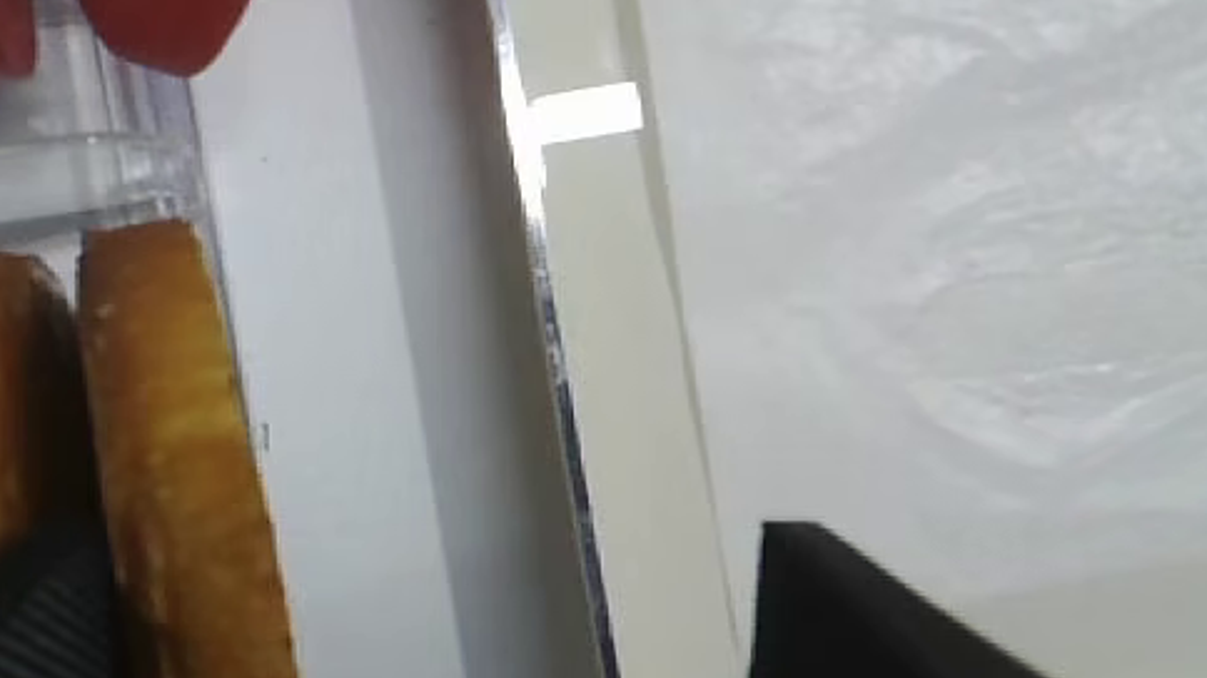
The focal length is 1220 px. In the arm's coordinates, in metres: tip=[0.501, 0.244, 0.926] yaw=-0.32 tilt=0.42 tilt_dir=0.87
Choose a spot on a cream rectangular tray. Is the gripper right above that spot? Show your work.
Cream rectangular tray: at (589, 310)
Spot straight below the gripper: (333, 484)
Gap right in the image: about 0.049 m
Gap up in the image: about 0.032 m
Image right, in the arm's axes = (cos(yaw), sin(yaw)) = (cos(-0.32), sin(-0.32)) = (0.949, -0.315)
Image up, in the arm's axes = (-sin(yaw), cos(yaw)) = (0.315, 0.949)
Move = gap right * image right + gap up * image up = 0.049 * (0.949, -0.315) + 0.032 * (0.315, 0.949) = (0.057, 0.015) m
Goal = tip + move = (0.501, 0.244) + (0.057, 0.015) = (0.558, 0.259) m
Distance to move = sqrt(0.057^2 + 0.015^2) = 0.059 m
Lined up (within 0.02 m)? 0.059 >= 0.02, so no
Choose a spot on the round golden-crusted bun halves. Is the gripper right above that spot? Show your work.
Round golden-crusted bun halves: at (188, 584)
Spot straight below the gripper: (333, 484)
Gap right in the image: about -0.025 m
Gap up in the image: about 0.001 m
Image right, in the arm's axes = (cos(yaw), sin(yaw)) = (cos(-0.32), sin(-0.32)) = (0.949, -0.315)
Image up, in the arm's axes = (-sin(yaw), cos(yaw)) = (0.315, 0.949)
Move = gap right * image right + gap up * image up = -0.025 * (0.949, -0.315) + 0.001 * (0.315, 0.949) = (-0.023, 0.009) m
Goal = tip + move = (0.501, 0.244) + (-0.023, 0.009) = (0.478, 0.253) m
Distance to move = sqrt((-0.023)^2 + 0.009^2) = 0.025 m
Lined up (within 0.02 m)? 0.025 >= 0.02, so no
